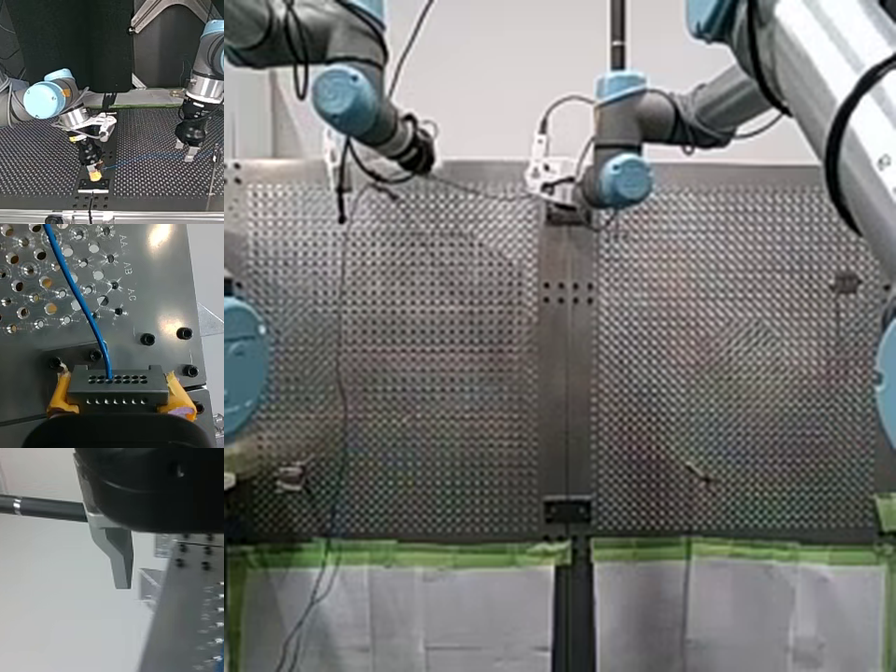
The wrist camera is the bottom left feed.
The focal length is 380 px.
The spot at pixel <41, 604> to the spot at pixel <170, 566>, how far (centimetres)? roughly 93.8 centimetres
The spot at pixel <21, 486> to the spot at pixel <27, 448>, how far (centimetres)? roughly 21.3 centimetres
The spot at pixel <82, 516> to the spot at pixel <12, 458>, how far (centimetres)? roughly 137.4 centimetres
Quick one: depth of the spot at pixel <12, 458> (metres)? That's 1.841 metres.
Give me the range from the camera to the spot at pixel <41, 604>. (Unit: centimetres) I'd say 129.6 centimetres.
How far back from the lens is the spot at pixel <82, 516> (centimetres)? The spot at pixel <82, 516> sits about 59.2 centimetres away.
